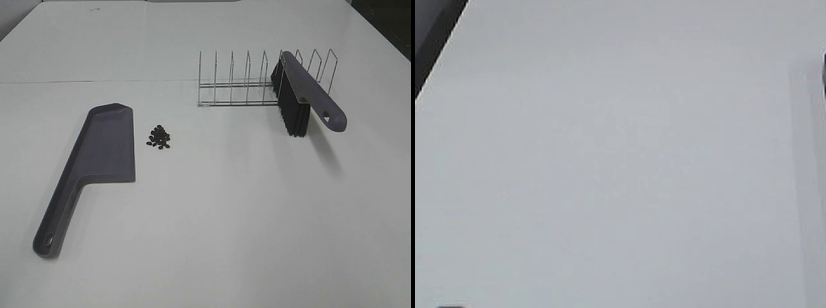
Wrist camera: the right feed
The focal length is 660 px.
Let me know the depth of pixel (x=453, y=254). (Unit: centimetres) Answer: 46 centimetres
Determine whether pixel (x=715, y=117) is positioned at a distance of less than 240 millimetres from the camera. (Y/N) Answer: N
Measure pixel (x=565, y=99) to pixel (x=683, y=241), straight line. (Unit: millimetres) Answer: 179 millimetres
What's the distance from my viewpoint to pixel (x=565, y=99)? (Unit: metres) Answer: 0.57 metres
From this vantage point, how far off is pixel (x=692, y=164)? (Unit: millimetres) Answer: 505 millimetres
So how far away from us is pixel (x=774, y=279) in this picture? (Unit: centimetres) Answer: 43 centimetres
